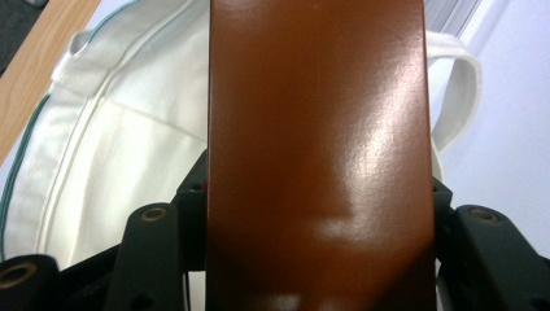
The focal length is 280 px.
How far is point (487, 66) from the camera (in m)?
0.250
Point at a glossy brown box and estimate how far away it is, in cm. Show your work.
Position in the image: (318, 156)
Edge pixels: (209, 155), (430, 155)
Size in the image = 430 - 209 = 221 px
Real size: about 5.7 cm
Distance from the camera = focal length * real size / size in the image = 280 * 5.7 / 221 = 7.2 cm
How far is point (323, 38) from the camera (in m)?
0.074
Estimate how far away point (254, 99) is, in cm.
7.3
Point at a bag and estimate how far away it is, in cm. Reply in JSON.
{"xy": [110, 149], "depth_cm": 22.4}
